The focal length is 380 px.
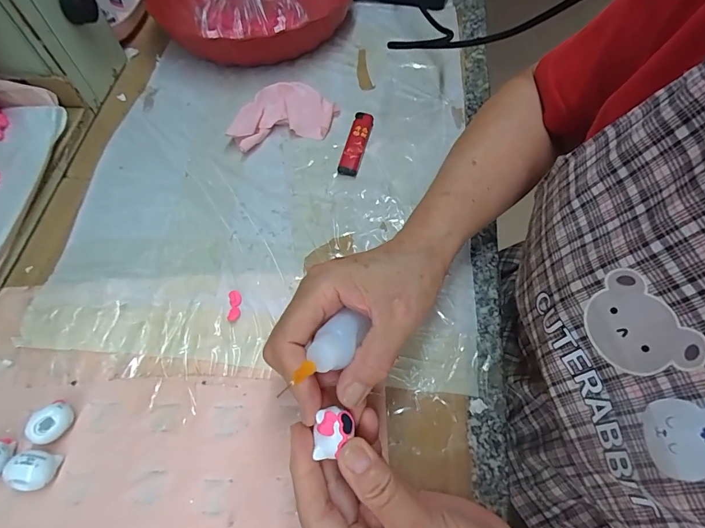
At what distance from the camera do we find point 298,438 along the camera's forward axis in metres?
0.195

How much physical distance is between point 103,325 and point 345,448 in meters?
0.217

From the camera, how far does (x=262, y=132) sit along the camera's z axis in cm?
38.5

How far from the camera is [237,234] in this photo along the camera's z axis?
331 millimetres

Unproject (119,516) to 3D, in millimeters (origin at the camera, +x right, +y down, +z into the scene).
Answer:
(-143, 155, 231)

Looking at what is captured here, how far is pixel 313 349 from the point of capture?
0.189m

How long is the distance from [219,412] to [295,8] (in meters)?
0.435

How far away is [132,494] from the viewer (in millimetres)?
237

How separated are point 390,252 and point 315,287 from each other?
0.169 feet

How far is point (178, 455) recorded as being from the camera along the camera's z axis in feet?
0.811

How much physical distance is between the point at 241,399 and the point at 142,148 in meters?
0.276

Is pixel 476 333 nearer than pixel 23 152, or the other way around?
pixel 476 333

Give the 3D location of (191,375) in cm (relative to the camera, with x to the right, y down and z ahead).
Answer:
(-11.5, 8.0, 27.2)

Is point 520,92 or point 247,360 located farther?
point 520,92

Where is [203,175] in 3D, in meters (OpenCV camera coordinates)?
(-0.145, -0.086, 0.371)

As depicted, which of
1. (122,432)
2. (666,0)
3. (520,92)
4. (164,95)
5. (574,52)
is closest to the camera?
(666,0)

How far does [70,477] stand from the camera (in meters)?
0.242

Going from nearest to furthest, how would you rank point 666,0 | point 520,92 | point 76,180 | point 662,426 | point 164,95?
point 662,426
point 666,0
point 520,92
point 76,180
point 164,95

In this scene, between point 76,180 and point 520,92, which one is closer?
point 520,92

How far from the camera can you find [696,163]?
17.0cm

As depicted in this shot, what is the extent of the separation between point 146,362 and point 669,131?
0.343 metres

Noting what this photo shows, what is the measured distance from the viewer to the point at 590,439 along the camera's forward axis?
0.193m

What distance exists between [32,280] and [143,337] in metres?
0.120
